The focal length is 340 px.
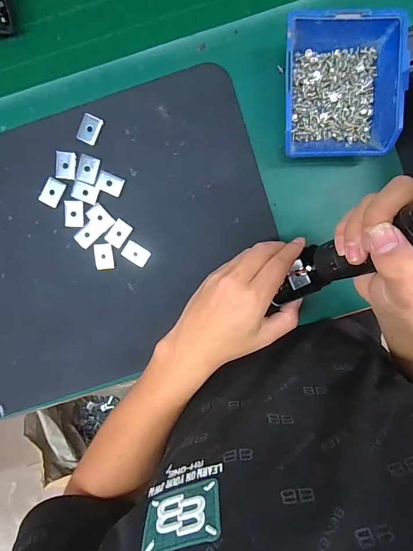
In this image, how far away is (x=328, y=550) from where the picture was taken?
0.161 meters

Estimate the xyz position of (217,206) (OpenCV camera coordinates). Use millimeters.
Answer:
(14, -79, 385)

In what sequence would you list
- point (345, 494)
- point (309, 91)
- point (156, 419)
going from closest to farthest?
point (345, 494) → point (156, 419) → point (309, 91)

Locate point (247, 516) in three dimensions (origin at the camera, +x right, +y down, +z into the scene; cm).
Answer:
(2.3, 13.2, 18.1)

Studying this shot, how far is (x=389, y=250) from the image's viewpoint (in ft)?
0.604

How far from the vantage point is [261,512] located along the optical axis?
0.181 metres

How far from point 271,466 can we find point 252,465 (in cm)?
1.2

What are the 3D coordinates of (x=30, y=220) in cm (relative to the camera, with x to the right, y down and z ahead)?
(-19.6, -6.2, 40.1)

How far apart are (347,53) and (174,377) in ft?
1.200

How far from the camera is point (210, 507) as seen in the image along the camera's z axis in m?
0.188

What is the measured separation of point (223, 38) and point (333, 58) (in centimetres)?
11.8

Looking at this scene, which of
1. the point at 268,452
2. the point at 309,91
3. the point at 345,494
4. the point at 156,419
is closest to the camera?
the point at 345,494

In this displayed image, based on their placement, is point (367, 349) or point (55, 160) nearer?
point (367, 349)

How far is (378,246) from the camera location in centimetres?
18.8

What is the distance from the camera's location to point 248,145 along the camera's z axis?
1.235 feet

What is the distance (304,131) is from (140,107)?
0.179 metres

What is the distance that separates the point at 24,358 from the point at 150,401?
0.199 m

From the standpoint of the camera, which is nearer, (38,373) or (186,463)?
(186,463)

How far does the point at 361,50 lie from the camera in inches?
13.32

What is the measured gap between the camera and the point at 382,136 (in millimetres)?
334

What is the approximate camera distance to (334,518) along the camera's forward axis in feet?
0.561

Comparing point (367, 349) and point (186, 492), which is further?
point (367, 349)

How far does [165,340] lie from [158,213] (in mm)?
149
